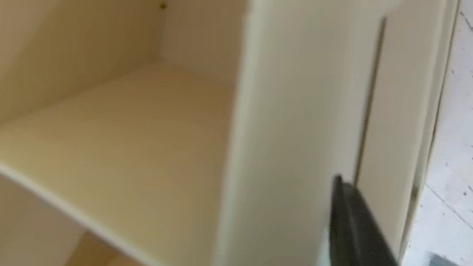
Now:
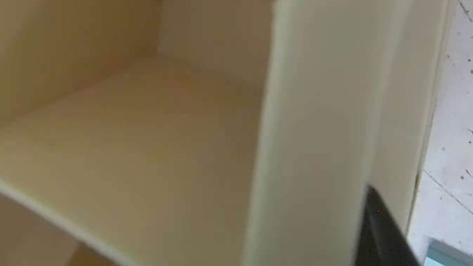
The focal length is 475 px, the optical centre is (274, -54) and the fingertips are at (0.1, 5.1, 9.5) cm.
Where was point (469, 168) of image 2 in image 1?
[471, 184]
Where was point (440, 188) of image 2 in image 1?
[443, 203]
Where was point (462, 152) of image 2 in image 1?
[465, 168]
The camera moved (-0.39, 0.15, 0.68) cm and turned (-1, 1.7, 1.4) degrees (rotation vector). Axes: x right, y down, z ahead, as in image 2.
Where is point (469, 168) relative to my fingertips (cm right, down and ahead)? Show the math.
Match in image 1: (471, 184)
Lens distortion: small
Corrected for the turn = (471, 184) rotated by (1, -1.7, -1.4) degrees = (459, 166)
Disparity in x = 459 - 469 = -10 px
Pixels from centre = 459 - 274 = 185 px
Depth = (focal length × move right - pixels from centre × move ahead) / disparity = (475 × (-0.39) - 185 × 0.68) / (-10) = (-185.25 - 125.8) / (-10) = -311.05 / (-10) = 31.1 cm
Right of the camera ≈ 12.8 cm
Down from the camera ≈ 13.5 cm
From the fingertips = (right, down, depth) - fingertips = (12.8, 13.5, 31.1) - (0.1, 5.1, 9.5) = (12.7, 8.4, 21.6) cm
Between the fingers? no
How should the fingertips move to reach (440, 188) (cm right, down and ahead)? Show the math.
Match in image 1: (443, 203)
Lens distortion: small
Corrected for the turn = (443, 203) rotated by (1, -1.7, -1.4) degrees = (432, 186)
Disparity in x = 432 - 440 = -8 px, too small to triangulate
Depth by eye ≈ 31.8 cm
Right of the camera ≈ 11.2 cm
Down from the camera ≈ 15.1 cm
From the fingertips = (right, down, depth) - fingertips = (11.2, 15.1, 31.8) - (0.1, 5.1, 9.5) = (11.1, 10.0, 22.3) cm
Between the fingers? no
